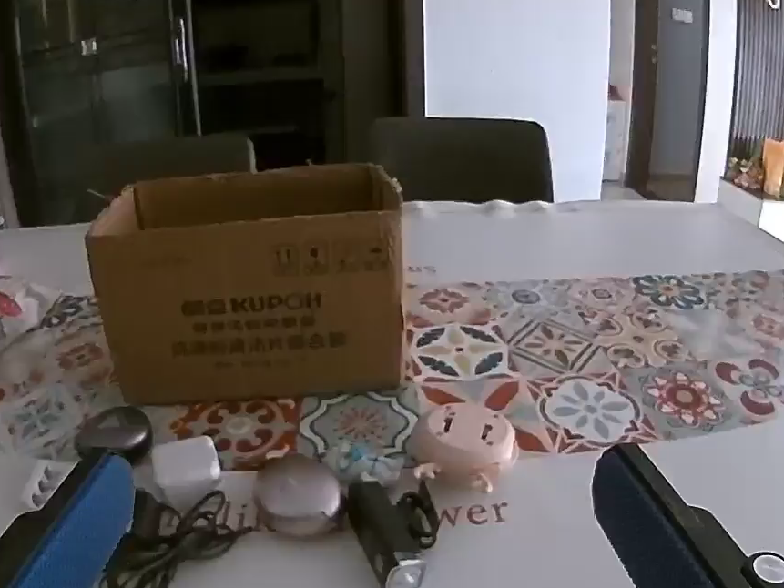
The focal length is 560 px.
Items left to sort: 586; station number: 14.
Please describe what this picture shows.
The picture shows a table with a patterned covering, on which a cardboard box stands behind several small objects, with the two blue-padded jaws of a gripper in the foreground.
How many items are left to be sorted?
There are 586 items left to be sorted.
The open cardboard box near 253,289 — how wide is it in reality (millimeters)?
226 millimetres.
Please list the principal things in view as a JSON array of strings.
["open cardboard box", "white cube-shaped charger", "black flashlight", "black cable", "pink object with a face-like front", "rounded metallic-looking object", "dark rounded object", "patterned table covering", "chairs", "blue-padded gripper jaws"]
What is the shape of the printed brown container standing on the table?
Rectangular, like a box
